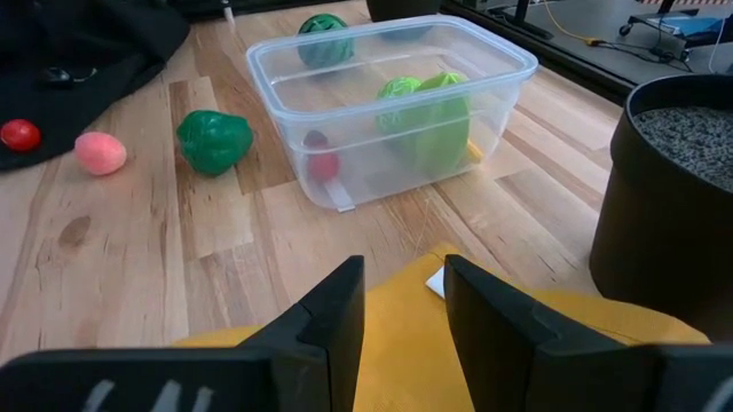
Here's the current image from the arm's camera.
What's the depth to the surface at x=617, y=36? 256.6 centimeters
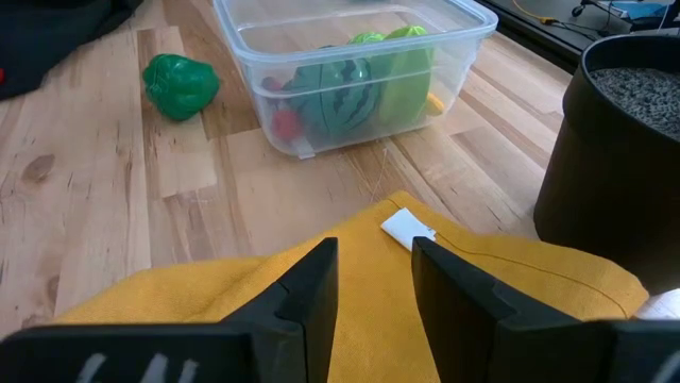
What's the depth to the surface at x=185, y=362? 3.8 centimeters
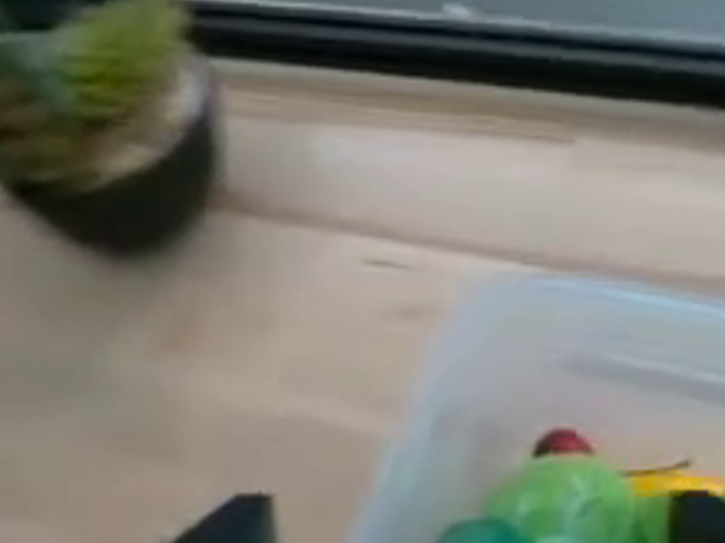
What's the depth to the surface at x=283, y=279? 45.7 centimeters
